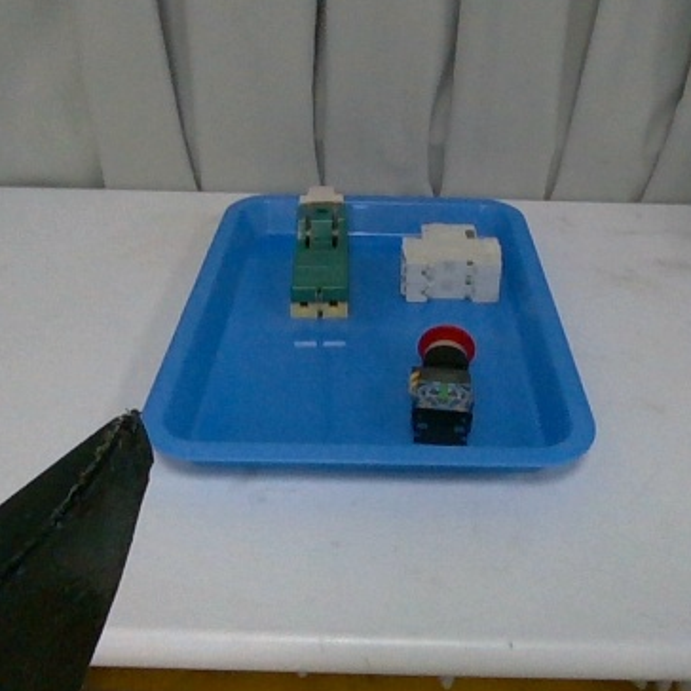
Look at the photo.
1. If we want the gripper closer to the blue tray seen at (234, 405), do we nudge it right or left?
left
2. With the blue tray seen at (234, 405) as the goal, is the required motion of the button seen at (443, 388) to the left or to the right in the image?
left
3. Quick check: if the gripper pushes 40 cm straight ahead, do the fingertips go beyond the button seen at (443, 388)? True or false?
True.
